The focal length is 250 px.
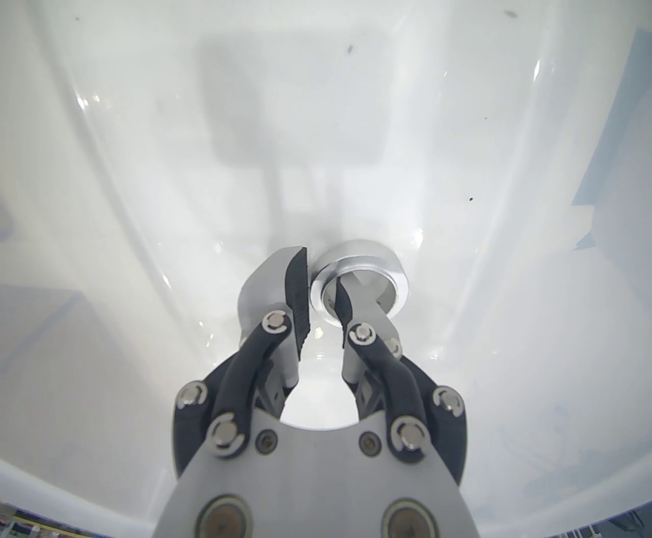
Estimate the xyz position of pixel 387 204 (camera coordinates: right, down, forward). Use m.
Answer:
(0.031, -0.030, 0.107)

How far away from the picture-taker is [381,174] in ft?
0.329

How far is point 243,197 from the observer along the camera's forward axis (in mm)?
107

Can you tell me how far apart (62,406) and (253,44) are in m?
0.200

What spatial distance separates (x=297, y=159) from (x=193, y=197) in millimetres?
50

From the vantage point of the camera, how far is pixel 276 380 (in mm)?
86

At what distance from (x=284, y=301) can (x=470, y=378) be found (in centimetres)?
17.6

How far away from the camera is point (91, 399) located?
0.468 feet

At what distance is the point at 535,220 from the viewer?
0.109 metres

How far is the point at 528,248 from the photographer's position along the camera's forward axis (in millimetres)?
118

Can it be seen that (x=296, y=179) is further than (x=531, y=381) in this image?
No

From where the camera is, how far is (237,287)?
0.136m

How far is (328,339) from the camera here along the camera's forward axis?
159 mm

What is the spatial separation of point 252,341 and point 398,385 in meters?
0.049

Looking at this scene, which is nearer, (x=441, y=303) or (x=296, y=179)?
(x=296, y=179)

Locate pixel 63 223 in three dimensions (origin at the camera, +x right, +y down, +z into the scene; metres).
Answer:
(-0.129, -0.025, 0.115)

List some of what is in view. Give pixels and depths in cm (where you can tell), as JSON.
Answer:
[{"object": "tray", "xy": [101, 152], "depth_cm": 9.6}, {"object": "ring", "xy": [367, 257]}]

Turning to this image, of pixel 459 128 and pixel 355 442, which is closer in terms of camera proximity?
pixel 355 442
